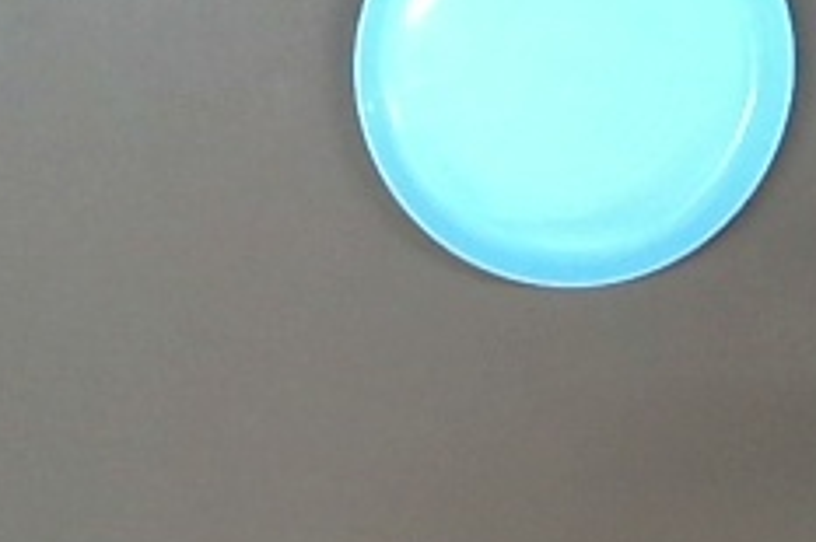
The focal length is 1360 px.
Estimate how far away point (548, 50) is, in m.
0.583
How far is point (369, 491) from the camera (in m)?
0.633
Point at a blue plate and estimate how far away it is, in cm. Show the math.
Position in the image: (576, 64)
Edge pixels: (355, 64), (793, 64)
Size in the image = 793 - 355 = 438 px
Actual size ≈ 18.5 cm
Distance from the camera = focal length × actual size / size in the image = 1360 × 18.5 / 438 = 57.4 cm
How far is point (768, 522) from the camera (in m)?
0.626
